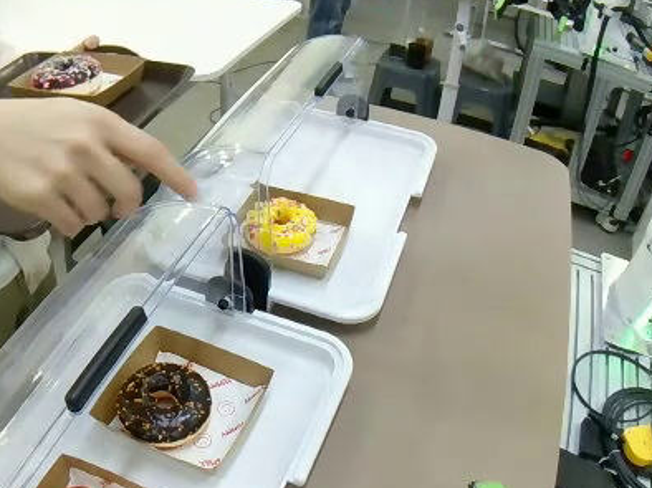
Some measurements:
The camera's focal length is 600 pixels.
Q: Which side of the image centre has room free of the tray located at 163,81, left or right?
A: Right
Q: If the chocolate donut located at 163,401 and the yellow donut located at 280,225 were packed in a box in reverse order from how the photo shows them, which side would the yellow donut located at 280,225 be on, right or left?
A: Left
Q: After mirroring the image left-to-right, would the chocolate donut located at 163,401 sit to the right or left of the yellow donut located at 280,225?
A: Right
